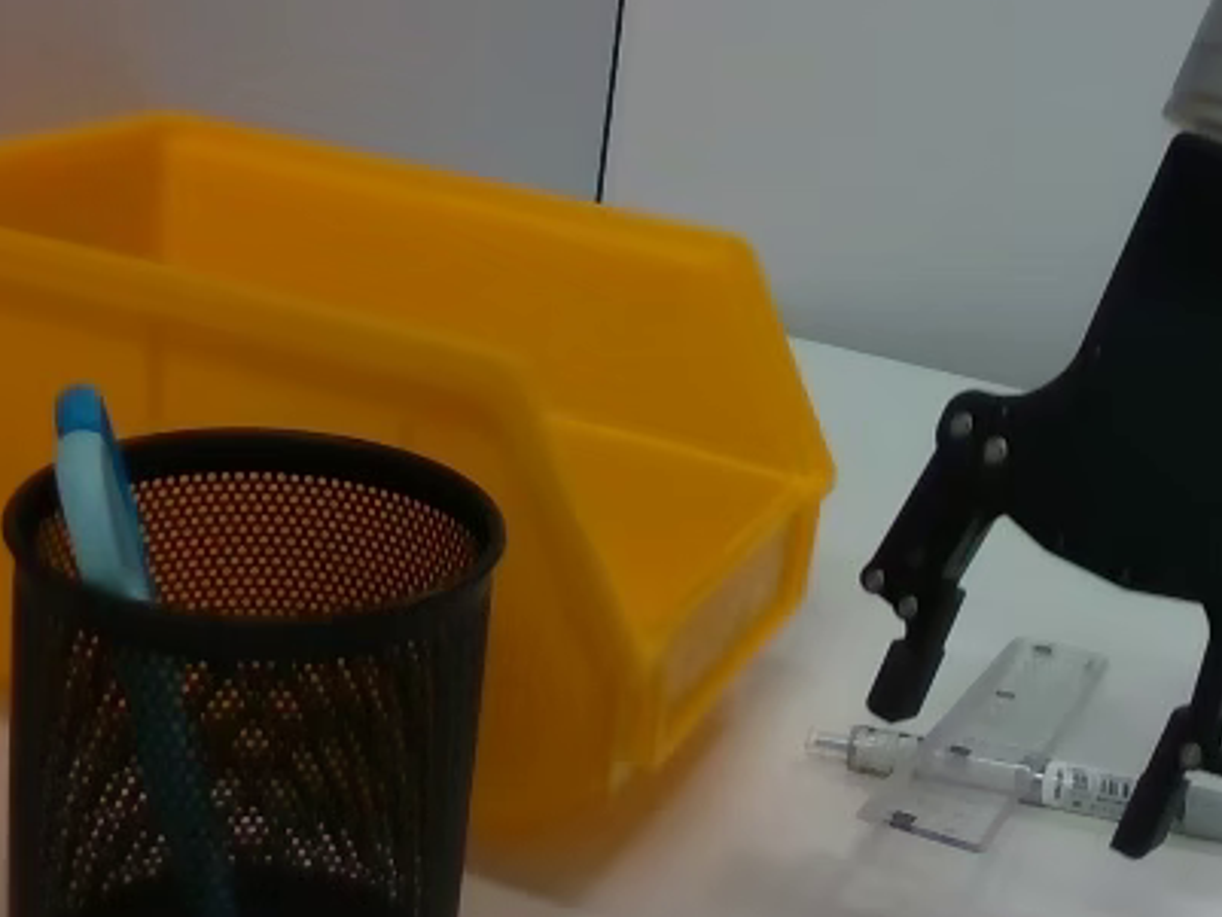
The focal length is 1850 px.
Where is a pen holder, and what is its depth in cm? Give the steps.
Location: (245, 802)
Opposite edges: (10, 743), (473, 743)
Span in the image = 473 − 10 = 463 px
Actual span ≈ 7.6 cm
Depth = focal length × actual span ÷ span in the image = 1850 × 7.6 ÷ 463 = 30.4 cm
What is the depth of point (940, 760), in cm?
47.7
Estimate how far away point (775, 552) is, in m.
0.481
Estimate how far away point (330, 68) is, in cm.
62.4
